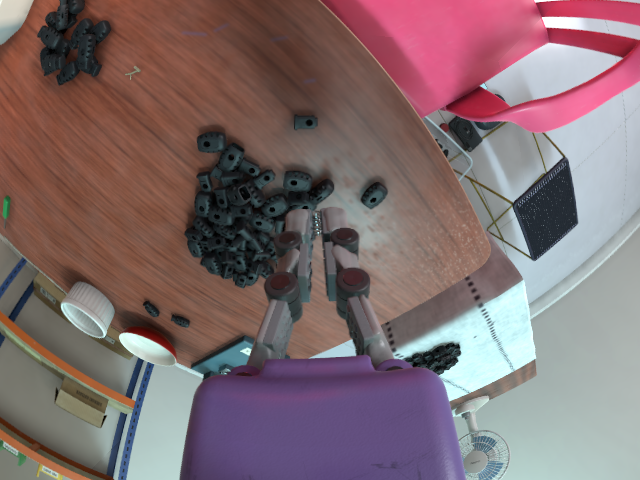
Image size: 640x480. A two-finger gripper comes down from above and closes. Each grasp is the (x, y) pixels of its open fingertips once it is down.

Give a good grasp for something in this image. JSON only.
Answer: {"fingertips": [[358, 178], [387, 205]]}

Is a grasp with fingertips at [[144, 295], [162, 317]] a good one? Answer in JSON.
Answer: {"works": true}

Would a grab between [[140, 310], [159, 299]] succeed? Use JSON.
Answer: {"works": true}

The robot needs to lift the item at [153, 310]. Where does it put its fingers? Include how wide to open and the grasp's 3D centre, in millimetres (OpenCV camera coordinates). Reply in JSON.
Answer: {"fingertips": [[140, 304], [164, 308]], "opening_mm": 44, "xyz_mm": [-236, 94, 311]}

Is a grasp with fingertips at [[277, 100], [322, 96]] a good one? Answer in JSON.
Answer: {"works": false, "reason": "misses"}

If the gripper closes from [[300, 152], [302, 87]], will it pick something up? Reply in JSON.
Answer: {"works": true}

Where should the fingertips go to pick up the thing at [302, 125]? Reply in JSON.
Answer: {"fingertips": [[305, 99], [305, 141]]}

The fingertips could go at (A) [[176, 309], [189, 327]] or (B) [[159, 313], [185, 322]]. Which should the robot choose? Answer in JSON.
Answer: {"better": "A", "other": "finger_hits_object"}

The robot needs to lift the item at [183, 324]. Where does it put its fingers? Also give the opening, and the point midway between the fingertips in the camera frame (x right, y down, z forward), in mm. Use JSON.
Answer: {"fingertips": [[168, 313], [195, 323]], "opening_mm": 42, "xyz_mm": [-195, 110, 325]}

